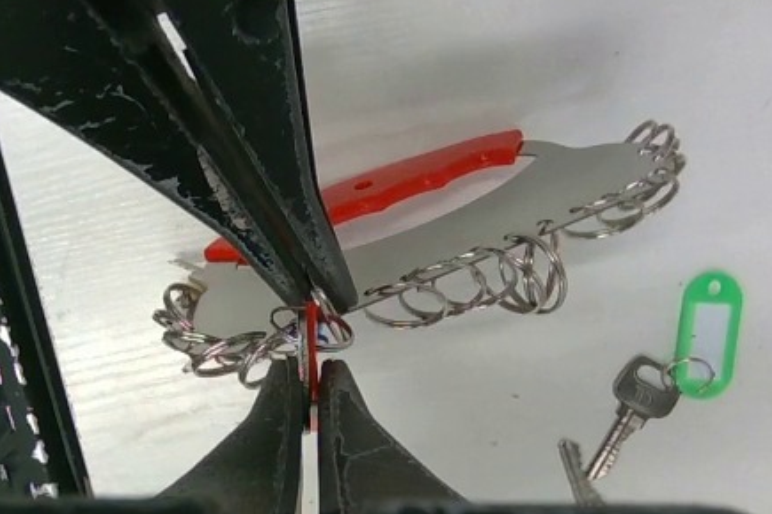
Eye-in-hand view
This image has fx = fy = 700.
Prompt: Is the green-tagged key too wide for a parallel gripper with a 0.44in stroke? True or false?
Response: True.

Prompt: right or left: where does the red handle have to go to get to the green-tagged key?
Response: Right.

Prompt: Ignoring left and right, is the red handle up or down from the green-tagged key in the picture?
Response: Up.

